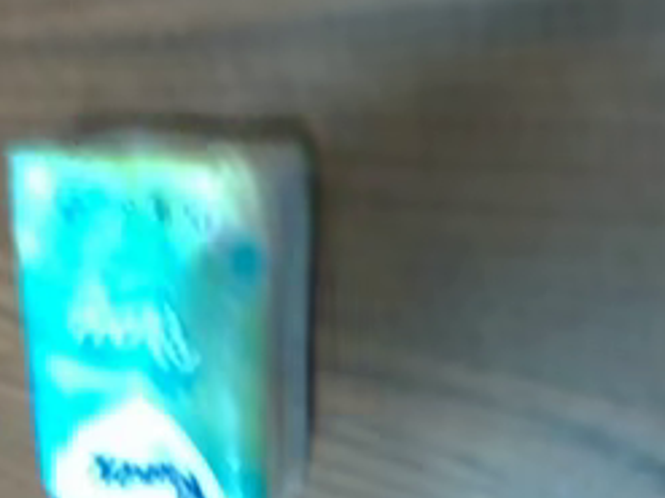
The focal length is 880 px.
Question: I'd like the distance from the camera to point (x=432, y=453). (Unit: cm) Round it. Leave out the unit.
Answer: 18

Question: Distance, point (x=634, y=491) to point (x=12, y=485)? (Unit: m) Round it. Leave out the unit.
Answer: 0.14

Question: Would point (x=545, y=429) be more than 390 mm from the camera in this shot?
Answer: No.

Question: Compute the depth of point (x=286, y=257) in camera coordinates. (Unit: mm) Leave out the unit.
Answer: 155

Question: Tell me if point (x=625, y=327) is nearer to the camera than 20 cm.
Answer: Yes.

